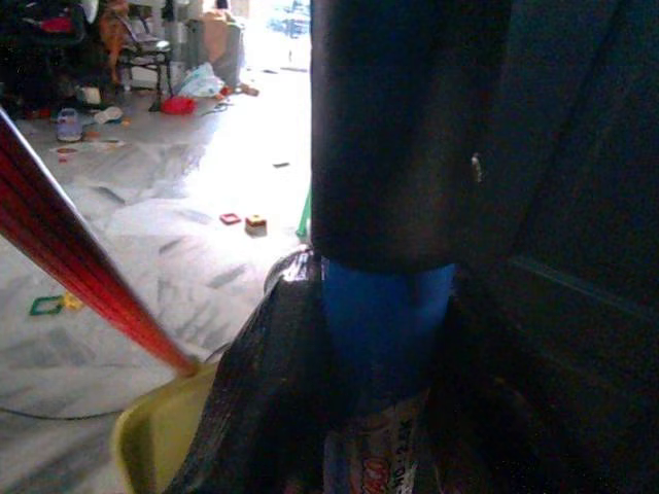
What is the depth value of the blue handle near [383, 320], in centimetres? Somewhere near 6.3 cm.
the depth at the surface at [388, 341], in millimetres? About 65 mm.
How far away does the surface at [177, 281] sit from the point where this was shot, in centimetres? It's roughly 132.5 cm from the lens.
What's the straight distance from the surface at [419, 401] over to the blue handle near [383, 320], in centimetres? It comes to 2.0 cm.
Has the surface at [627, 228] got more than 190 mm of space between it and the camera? Yes
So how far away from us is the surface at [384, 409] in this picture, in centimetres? Its depth is about 7.2 cm.
